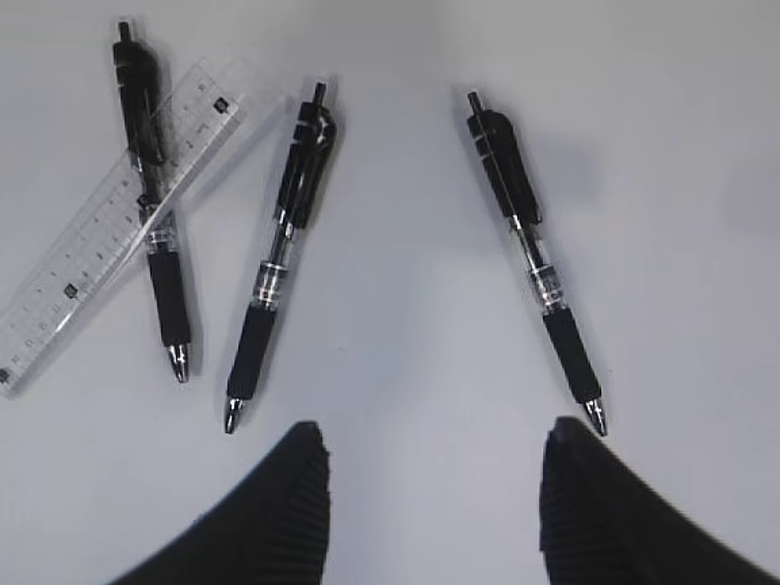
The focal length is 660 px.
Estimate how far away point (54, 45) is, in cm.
27.7
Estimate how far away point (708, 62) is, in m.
0.264
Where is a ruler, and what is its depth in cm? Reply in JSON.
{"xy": [199, 114], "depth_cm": 26.3}
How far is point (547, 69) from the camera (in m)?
0.268
